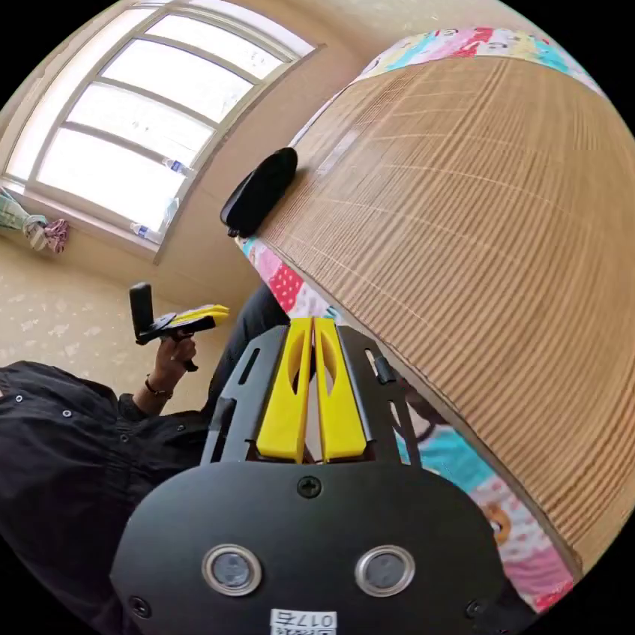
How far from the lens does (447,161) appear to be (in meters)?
0.247

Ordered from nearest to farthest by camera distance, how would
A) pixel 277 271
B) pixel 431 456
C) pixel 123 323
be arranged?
pixel 431 456, pixel 277 271, pixel 123 323

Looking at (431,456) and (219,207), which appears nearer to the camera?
(431,456)

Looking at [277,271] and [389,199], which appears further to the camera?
[277,271]

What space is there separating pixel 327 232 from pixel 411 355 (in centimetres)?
30.2

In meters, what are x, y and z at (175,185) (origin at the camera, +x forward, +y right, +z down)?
(1.260, -1.121, -1.066)

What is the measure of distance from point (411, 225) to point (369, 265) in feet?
0.284

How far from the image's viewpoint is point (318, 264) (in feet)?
1.314

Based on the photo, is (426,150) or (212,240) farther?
(212,240)

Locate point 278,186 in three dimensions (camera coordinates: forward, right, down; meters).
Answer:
(0.665, -0.135, -0.469)

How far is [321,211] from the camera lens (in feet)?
1.507

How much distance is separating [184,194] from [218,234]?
43.7 cm

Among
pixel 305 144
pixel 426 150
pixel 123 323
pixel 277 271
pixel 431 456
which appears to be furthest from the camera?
pixel 123 323

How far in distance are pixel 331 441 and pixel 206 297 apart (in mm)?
2031

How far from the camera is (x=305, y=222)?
1.617 feet

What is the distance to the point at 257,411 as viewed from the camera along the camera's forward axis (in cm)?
6.8

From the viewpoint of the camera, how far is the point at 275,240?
57.9cm

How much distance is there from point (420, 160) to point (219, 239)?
1.606 meters

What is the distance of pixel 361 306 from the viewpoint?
11.53 inches

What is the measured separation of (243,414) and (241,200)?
0.775 meters

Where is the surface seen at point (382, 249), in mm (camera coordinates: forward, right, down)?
(298, 97, -102)

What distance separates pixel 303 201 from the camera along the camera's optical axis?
0.544 m

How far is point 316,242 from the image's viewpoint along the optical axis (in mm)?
430
